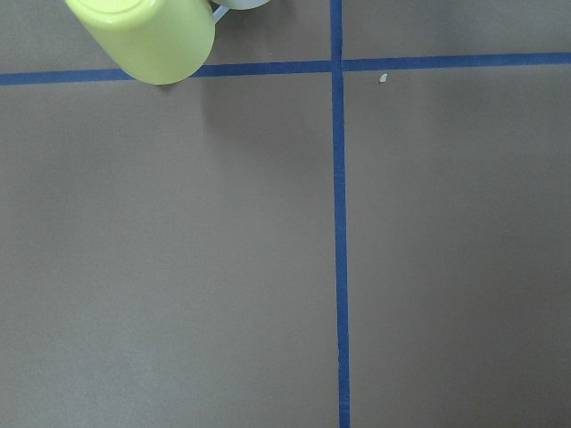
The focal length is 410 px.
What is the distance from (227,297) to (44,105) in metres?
0.233

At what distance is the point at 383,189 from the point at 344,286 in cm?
9.3

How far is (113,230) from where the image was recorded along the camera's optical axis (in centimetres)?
37.0

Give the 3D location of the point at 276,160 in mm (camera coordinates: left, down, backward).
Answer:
(9, -49, -363)

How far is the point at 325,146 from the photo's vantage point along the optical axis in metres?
0.361

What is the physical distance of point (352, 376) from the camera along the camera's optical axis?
37.7 cm

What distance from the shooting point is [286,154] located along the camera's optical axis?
362 millimetres

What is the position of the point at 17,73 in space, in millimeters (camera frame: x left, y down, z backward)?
(235, -125, -361)

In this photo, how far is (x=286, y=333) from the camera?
375 millimetres

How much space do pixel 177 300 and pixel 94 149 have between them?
0.501 ft

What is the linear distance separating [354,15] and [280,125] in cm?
11.1

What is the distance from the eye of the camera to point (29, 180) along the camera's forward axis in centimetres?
36.8

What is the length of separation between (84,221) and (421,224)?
299 millimetres

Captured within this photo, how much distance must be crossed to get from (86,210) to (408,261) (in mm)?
289

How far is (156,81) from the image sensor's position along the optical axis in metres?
0.280

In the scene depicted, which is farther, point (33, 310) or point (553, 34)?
point (33, 310)

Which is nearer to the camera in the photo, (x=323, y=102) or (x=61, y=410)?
(x=323, y=102)

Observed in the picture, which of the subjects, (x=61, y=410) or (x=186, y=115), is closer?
(x=186, y=115)

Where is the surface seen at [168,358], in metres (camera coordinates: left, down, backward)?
(0.107, 0.129, -0.378)

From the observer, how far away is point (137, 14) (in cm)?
20.2

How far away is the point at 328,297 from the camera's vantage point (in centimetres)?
37.1
